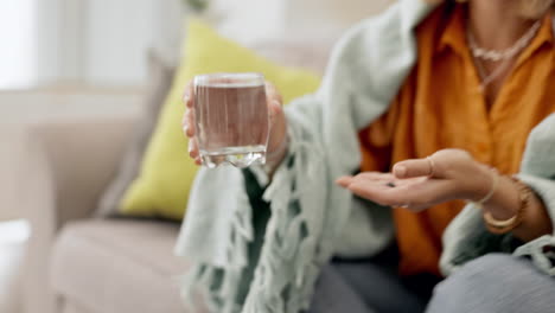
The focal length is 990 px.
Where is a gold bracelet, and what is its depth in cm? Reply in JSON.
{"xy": [517, 216], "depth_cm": 121.2}
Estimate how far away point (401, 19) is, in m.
1.468
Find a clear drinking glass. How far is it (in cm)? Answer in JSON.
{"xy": [231, 119], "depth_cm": 111.0}
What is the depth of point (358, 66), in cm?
148.8
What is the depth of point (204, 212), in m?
1.422
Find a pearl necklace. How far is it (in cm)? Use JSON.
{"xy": [503, 52], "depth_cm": 139.0}
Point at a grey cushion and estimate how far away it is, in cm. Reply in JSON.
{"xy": [138, 138], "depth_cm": 203.7}
